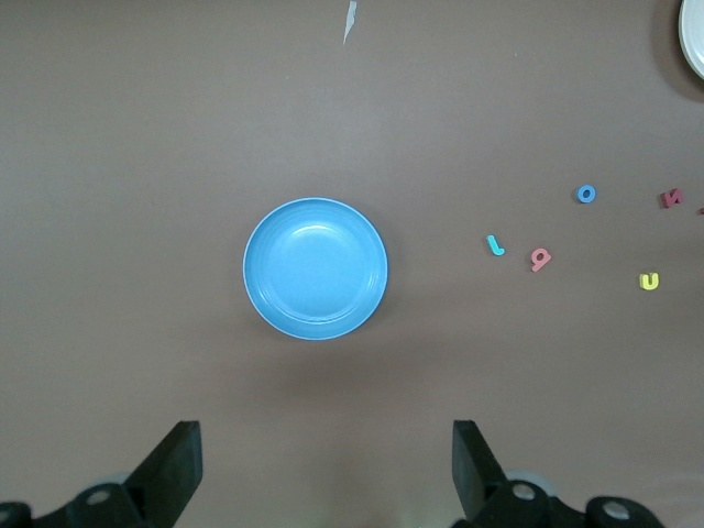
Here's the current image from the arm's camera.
Of pixel (304, 481) and pixel (166, 488), the more remote from the camera is pixel (304, 481).
The range from the camera to pixel (475, 92) is 57.7 centimeters.
The depth at pixel (294, 211) is 58.3 centimeters.
Pixel (74, 403) lies at roughly 62.5 centimeters from the camera.
From where the picture was taken, pixel (550, 213) is about 60.6 centimeters away.
Relative to the camera, pixel (626, 260) sits at a depth of 62.0 centimeters.
A string stretched from pixel (475, 92) to pixel (626, 260) would measure 32.8 centimeters.
